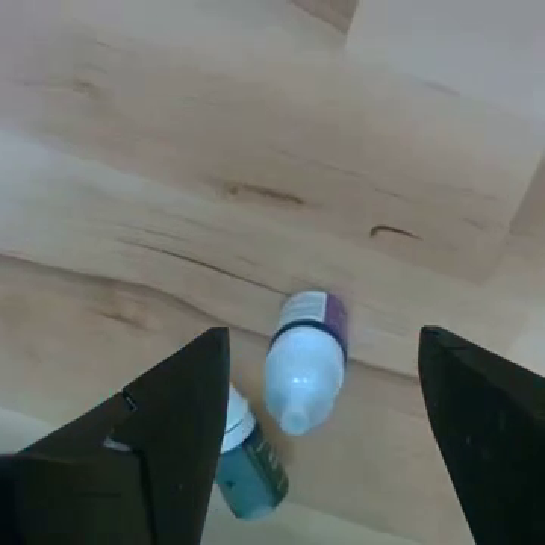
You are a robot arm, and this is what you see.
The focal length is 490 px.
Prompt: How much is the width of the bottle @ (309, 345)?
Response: That'd be about 1.7 cm.

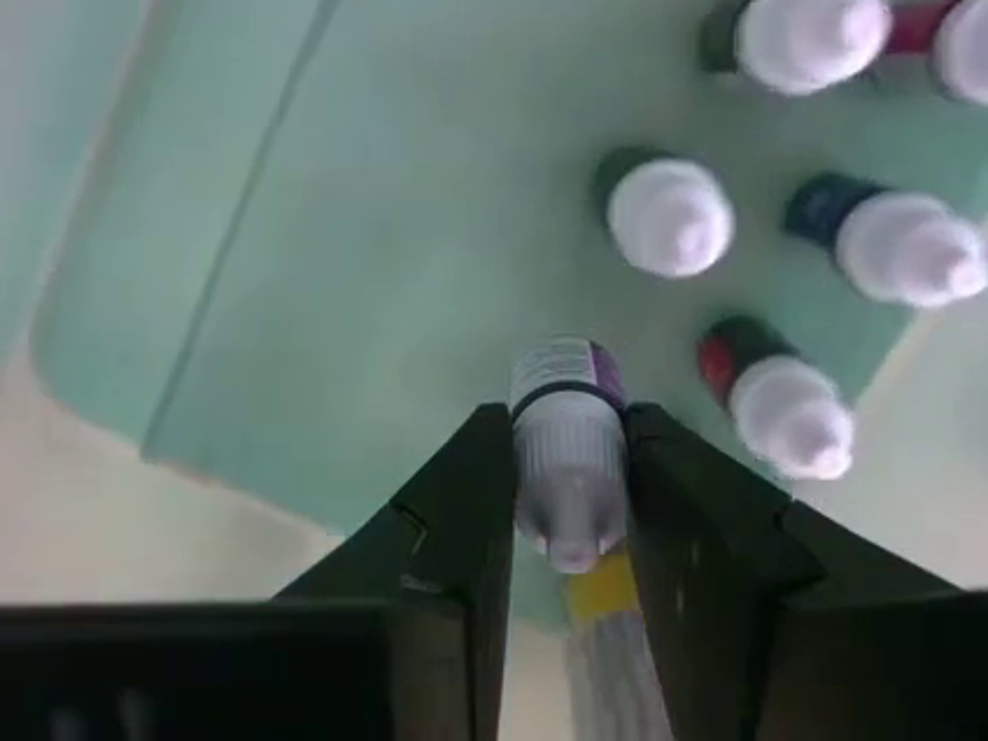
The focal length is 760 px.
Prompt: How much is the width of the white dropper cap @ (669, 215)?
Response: That'd be about 1.8 cm.

